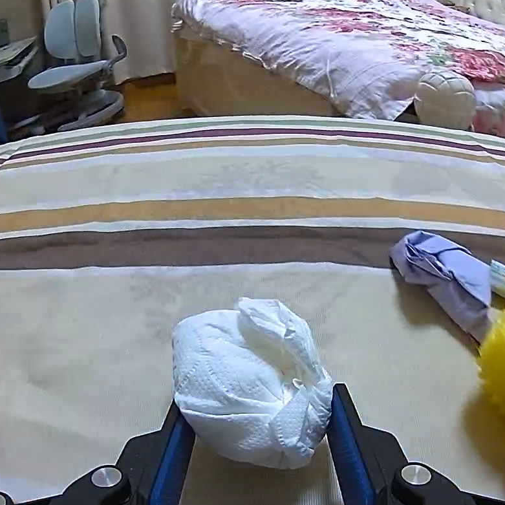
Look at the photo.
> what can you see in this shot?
there's a crumpled white wad at the gripper, a twisted purple cloth, something fuzzy and yellow, a striped cloth underneath, and a desk chair and a bed behind.
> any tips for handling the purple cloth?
pinch it gently around its bunched-up middle and lift slowly so it doesn't come undone.
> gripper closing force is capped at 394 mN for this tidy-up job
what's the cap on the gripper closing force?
the closing force is capped at 394 mN.
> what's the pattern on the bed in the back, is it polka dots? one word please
floral
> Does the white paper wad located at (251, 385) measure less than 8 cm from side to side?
yes
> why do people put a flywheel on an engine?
it stores rotational energy and smooths out the uneven pulses from the engine.
